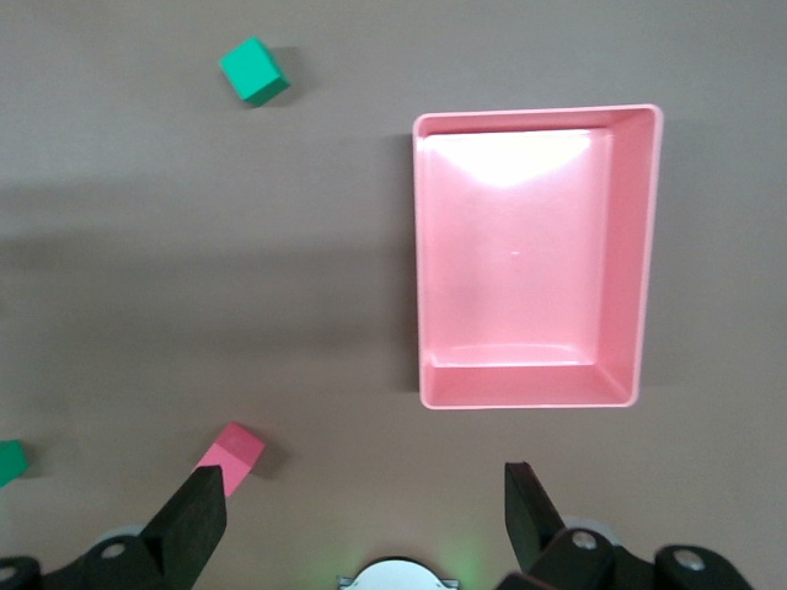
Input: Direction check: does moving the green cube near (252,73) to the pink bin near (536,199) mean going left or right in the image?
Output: Right.
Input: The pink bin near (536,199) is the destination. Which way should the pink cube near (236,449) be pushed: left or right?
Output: Right.
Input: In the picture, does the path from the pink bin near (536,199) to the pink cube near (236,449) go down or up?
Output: Down.
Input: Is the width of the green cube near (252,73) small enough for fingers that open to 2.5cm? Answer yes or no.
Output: No.
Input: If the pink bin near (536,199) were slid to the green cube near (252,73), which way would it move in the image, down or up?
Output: Up.
